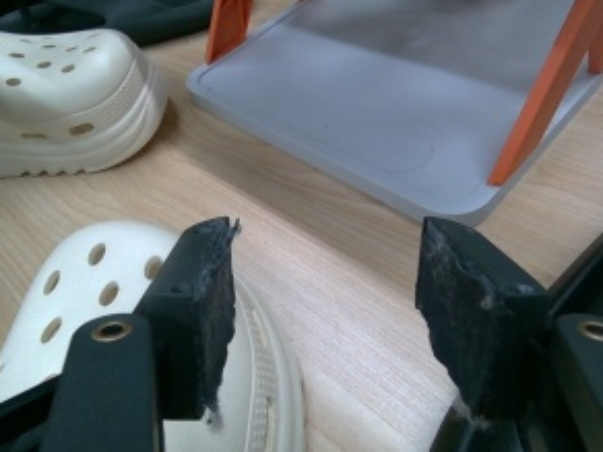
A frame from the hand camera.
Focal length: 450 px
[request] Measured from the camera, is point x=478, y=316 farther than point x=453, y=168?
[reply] No.
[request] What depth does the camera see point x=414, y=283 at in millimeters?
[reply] 208
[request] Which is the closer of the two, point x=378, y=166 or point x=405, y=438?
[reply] point x=405, y=438
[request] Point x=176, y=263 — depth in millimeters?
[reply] 81
